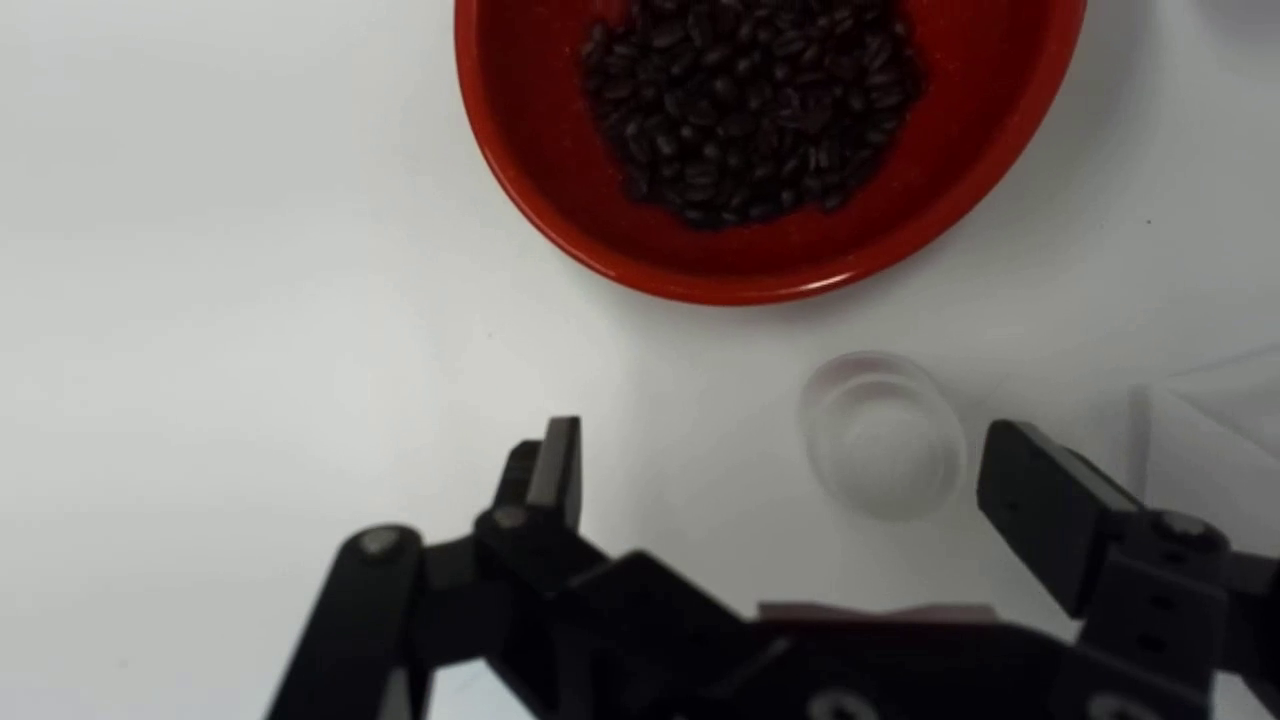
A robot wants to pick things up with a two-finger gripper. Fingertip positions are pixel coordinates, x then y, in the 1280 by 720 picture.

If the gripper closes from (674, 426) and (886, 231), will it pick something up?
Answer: No

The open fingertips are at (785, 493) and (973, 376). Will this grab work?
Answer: Yes

